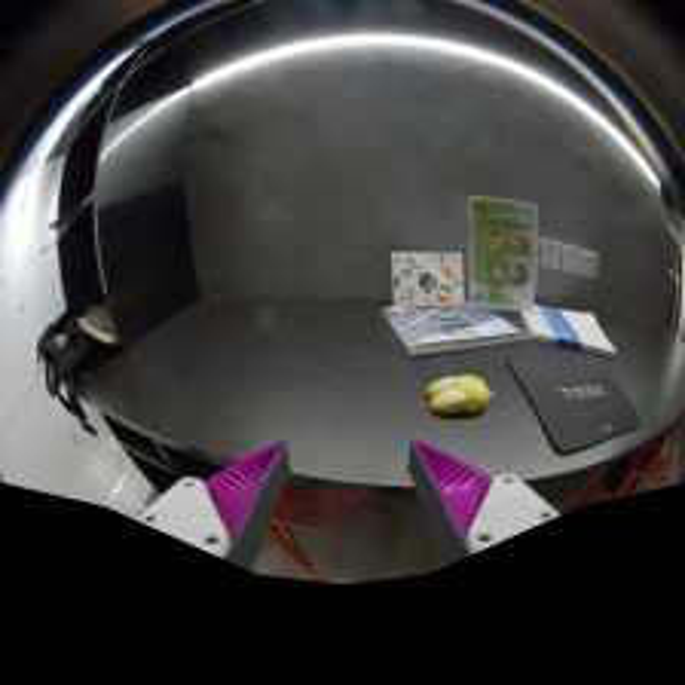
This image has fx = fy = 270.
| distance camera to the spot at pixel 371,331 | 60.3 centimetres |
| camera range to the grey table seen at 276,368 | 48.3 centimetres |
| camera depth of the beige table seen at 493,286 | beige table not found |
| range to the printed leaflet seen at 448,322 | 60.0 centimetres |
